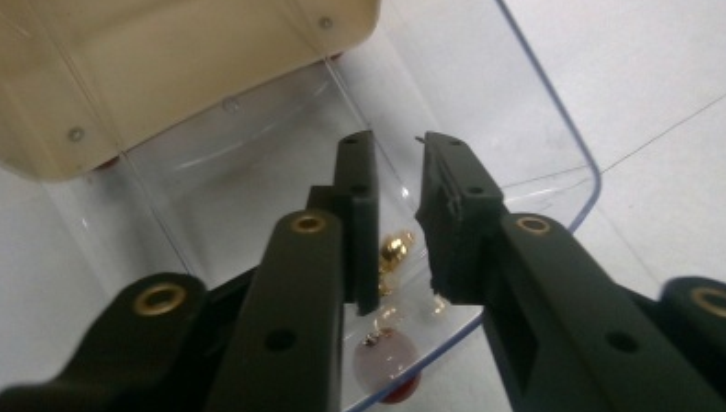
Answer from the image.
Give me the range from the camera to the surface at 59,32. 140 millimetres.
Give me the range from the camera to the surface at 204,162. 148 millimetres.
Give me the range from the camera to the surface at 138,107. 135 millimetres.
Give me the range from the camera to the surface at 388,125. 156 millimetres.
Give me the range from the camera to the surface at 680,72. 173 millimetres.
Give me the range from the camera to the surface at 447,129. 158 millimetres.
